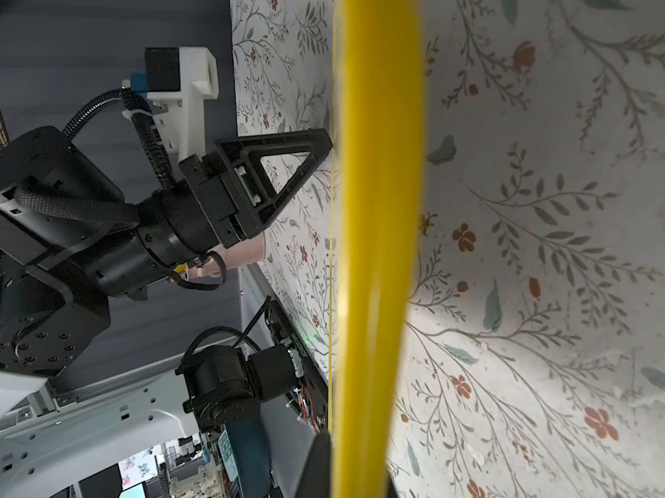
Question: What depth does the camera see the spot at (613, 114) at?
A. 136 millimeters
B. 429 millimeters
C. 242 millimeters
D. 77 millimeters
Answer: A.

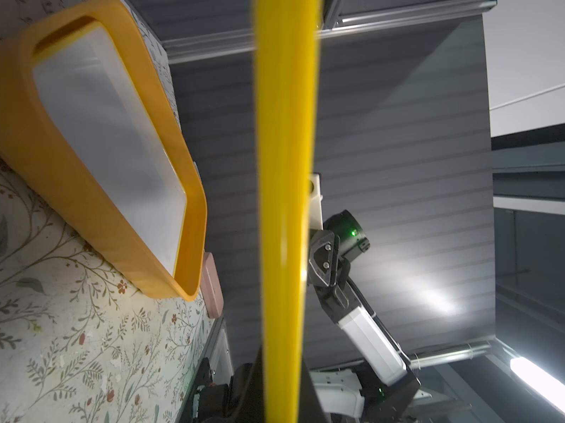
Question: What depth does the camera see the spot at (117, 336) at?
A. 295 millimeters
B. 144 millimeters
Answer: A.

